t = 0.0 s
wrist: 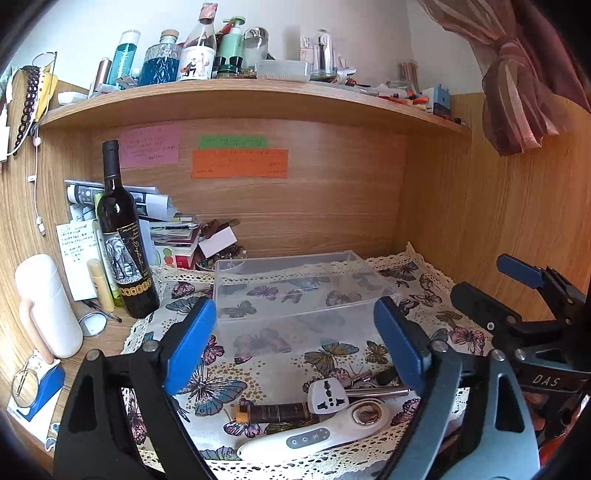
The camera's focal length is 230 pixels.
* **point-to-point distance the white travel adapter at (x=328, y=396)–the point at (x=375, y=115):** 39 cm
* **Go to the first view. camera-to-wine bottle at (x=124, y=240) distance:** 26 cm
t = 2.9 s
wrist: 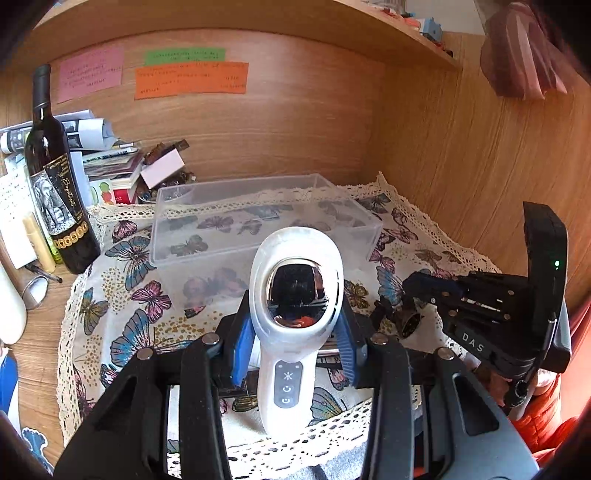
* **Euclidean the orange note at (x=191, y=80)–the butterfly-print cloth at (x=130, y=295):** 35 cm
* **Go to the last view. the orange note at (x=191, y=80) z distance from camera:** 29 cm
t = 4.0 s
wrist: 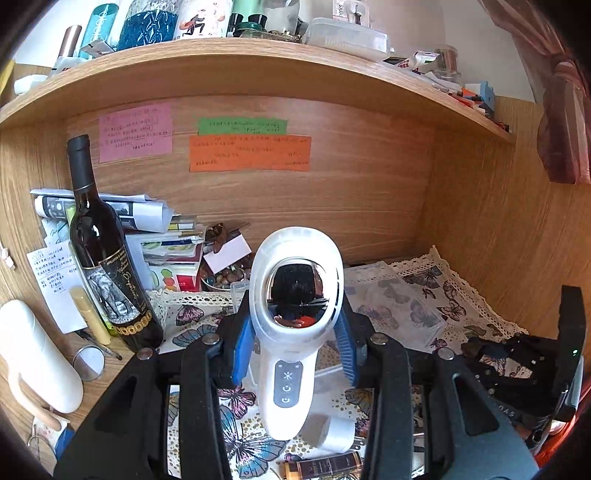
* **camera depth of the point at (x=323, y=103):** 34 cm
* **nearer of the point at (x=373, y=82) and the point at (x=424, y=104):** The point at (x=373, y=82)
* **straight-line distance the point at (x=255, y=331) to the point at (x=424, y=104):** 28 cm
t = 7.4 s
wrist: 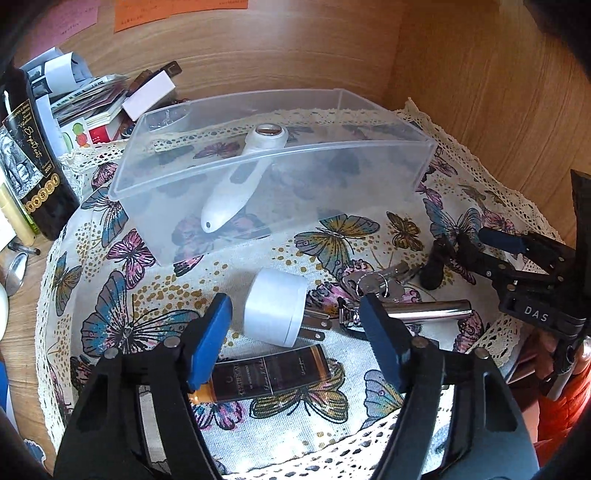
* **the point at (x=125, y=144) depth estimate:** 20 cm
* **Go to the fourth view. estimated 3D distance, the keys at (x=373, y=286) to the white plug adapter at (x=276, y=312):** 8 cm
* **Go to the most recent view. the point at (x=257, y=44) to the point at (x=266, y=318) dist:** 39 cm
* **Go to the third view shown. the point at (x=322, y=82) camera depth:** 20 cm
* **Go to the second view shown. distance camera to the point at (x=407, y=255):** 33 cm
